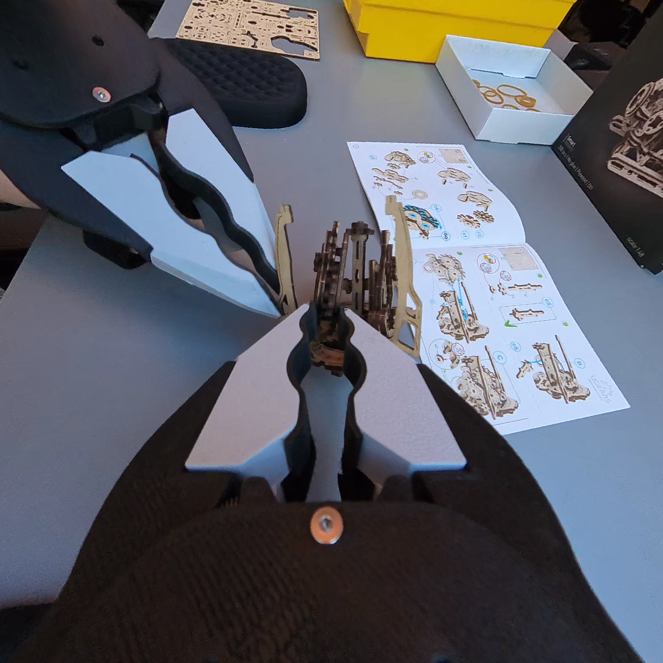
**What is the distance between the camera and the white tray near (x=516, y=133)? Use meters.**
0.33m

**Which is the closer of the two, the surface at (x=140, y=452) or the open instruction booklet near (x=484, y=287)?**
the surface at (x=140, y=452)

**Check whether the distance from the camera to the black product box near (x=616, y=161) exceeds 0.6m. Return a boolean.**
false

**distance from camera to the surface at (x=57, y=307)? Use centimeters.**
18cm

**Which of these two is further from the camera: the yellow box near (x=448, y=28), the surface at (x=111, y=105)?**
the yellow box near (x=448, y=28)

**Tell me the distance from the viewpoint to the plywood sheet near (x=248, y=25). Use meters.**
0.39m

